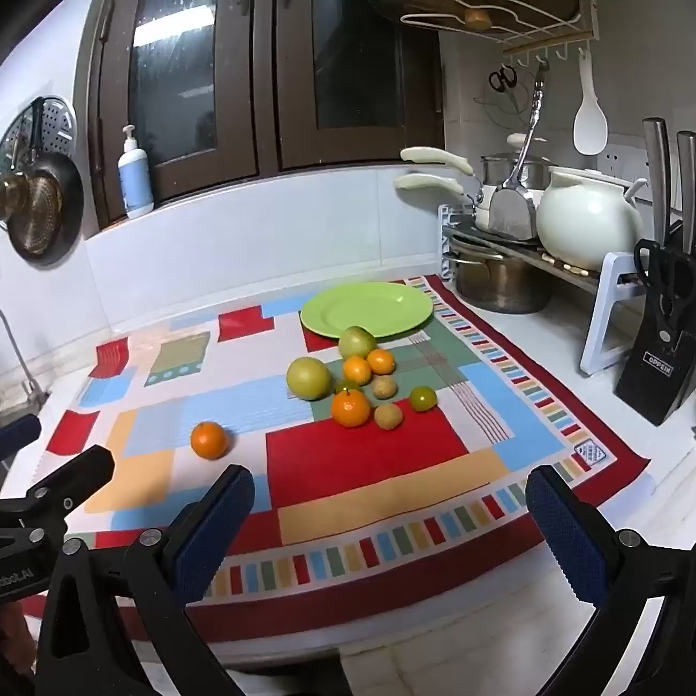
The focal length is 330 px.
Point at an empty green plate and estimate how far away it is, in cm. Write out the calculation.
Location: (367, 309)
Edge pixels: (300, 311), (433, 311)
Apparent size = 433 - 300 = 133 px
Real size ≈ 22.4 cm
Depth = focal length · real size / apparent size = 330 · 22.4 / 133 = 55.6 cm
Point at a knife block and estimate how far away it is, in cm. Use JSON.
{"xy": [651, 385], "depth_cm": 30.0}
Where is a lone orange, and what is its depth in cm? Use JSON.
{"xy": [209, 439], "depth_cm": 28.8}
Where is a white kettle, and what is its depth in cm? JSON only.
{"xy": [589, 220], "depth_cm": 31.3}
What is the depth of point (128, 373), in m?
0.446
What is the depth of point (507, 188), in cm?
43.1
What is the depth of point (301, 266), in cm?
59.7
